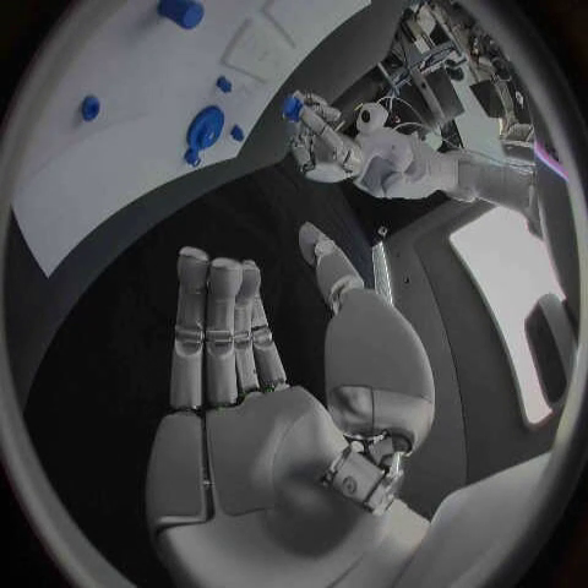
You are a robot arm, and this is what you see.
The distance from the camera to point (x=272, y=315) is 81cm.
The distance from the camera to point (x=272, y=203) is 107cm.
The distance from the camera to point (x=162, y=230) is 51cm.
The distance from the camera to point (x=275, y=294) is 86cm.
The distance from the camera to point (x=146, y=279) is 43cm.
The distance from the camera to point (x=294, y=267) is 105cm.
